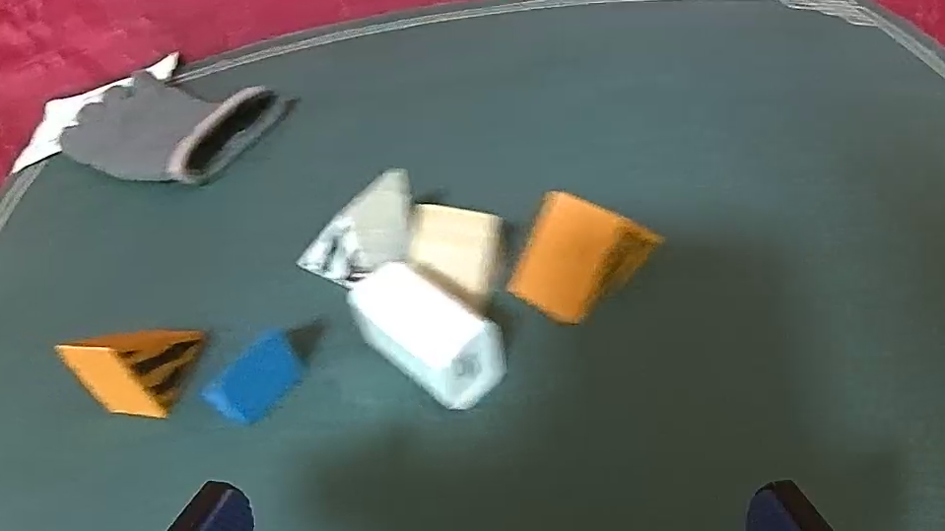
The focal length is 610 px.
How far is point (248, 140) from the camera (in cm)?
32.3
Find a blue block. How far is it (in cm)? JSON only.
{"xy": [266, 370], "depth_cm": 19.1}
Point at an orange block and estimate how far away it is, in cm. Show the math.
Position in the image: (584, 250)
Edges: (559, 319), (607, 210)
Apparent size = √((607 - 559)² + (319 - 210)²) = 119 px
True size ≈ 4.2 cm
Depth = focal length · true size / apparent size = 610 · 4.2 / 119 = 21.5 cm
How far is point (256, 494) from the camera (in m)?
0.176
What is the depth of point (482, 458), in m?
0.180
